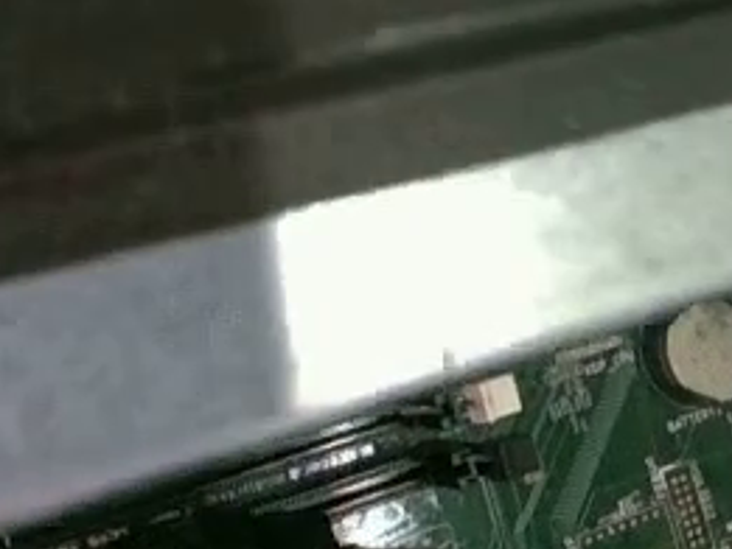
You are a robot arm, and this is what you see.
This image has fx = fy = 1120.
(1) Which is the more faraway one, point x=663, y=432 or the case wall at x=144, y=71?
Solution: Point x=663, y=432.
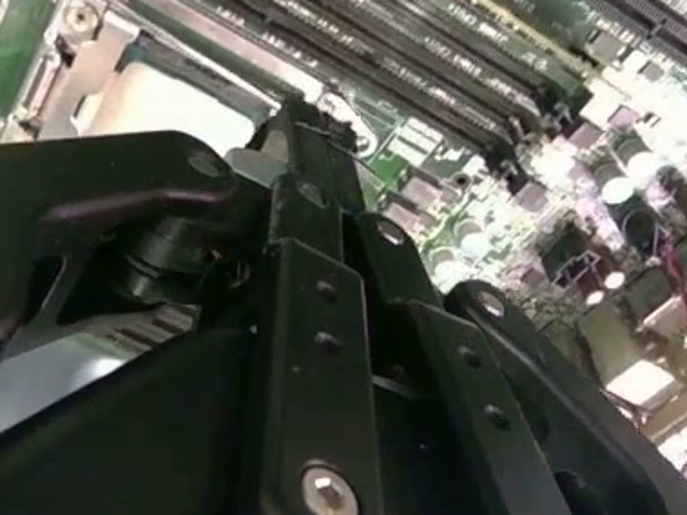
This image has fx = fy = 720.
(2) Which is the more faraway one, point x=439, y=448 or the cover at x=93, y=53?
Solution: The cover at x=93, y=53.
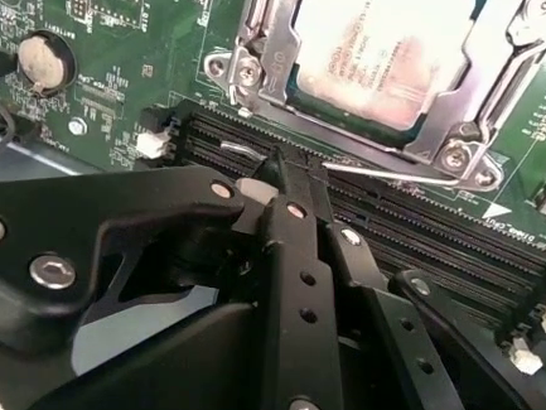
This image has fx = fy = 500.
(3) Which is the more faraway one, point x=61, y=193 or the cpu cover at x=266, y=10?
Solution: The cpu cover at x=266, y=10.
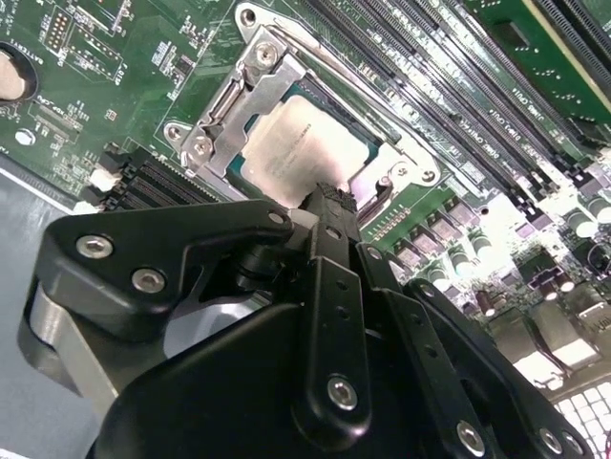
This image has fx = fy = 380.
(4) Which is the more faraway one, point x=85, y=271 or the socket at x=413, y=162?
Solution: The socket at x=413, y=162.
